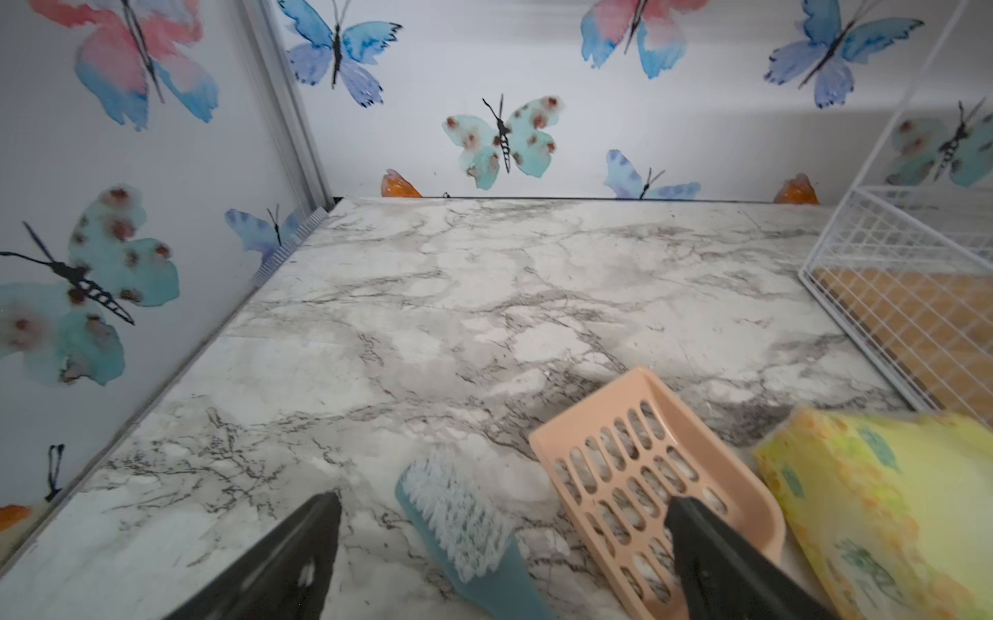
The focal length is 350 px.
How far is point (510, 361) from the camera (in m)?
0.257
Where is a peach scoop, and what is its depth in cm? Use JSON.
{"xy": [633, 462], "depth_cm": 19.2}
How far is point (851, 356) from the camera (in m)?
0.258
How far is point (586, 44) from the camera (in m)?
0.384
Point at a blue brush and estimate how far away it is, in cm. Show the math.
Position in the image: (457, 510)
Opposite edges: (440, 569), (513, 521)
Span in pixels = sqrt((513 - 440)^2 + (569 - 521)^2) = 87 px
Real span: about 4.0 cm
Depth = focal length * real span / span in pixels = 350 * 4.0 / 87 = 16.1 cm
